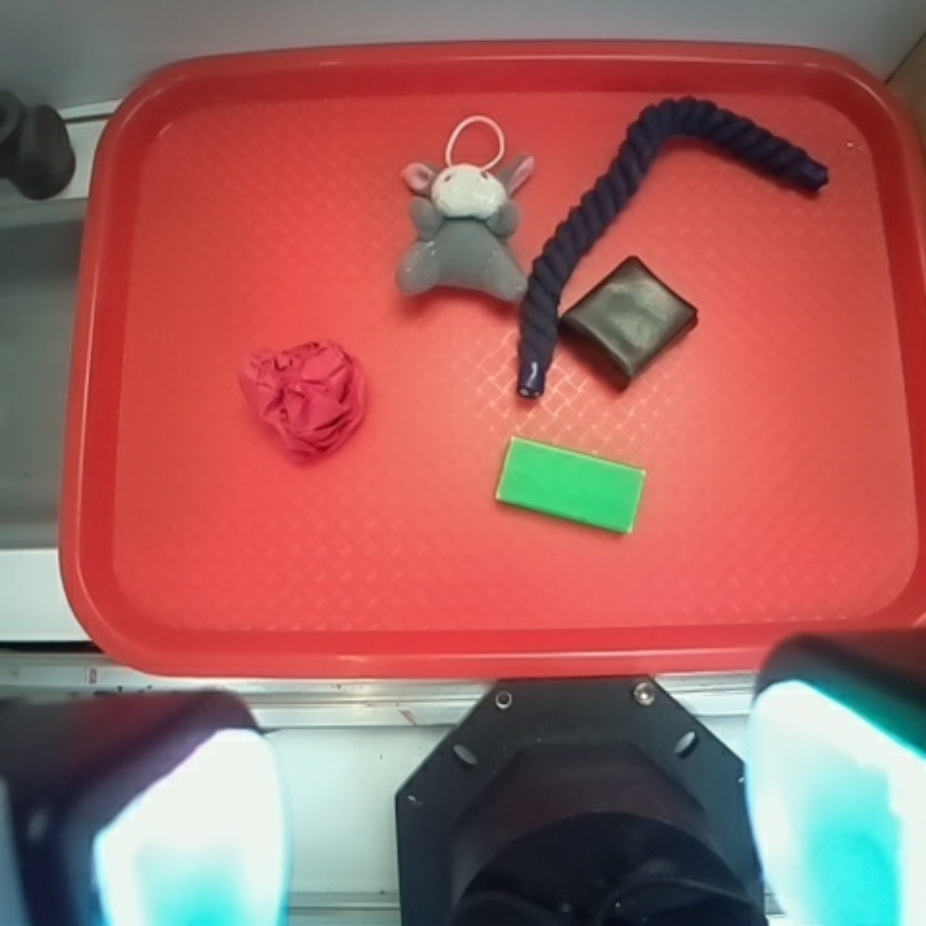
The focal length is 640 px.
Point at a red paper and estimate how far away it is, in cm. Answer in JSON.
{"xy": [307, 398], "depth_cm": 25.9}
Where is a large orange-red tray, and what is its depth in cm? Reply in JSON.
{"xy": [149, 577], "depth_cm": 27.5}
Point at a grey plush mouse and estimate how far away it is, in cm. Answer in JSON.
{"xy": [462, 228], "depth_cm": 26.5}
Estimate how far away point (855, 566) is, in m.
0.28
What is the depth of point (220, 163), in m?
0.30
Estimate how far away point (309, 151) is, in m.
0.30
